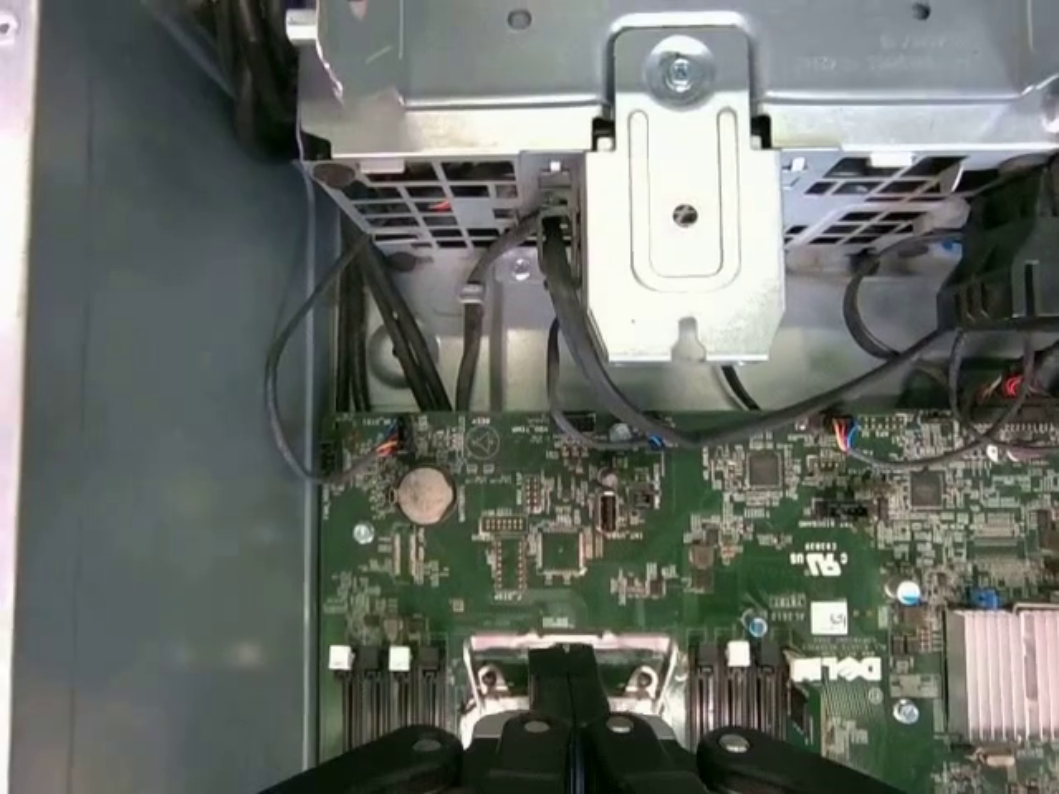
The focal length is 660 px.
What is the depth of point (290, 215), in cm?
22.0
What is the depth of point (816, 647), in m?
0.23
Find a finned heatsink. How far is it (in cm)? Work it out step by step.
Location: (1001, 670)
Edges: (1001, 611), (1001, 741)
Size in the image = 741 − 611 = 130 px
Real size ≈ 4.6 cm
Depth = focal length × real size ÷ size in the image = 660 × 4.6 ÷ 130 = 23.4 cm
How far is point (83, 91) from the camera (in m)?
0.12
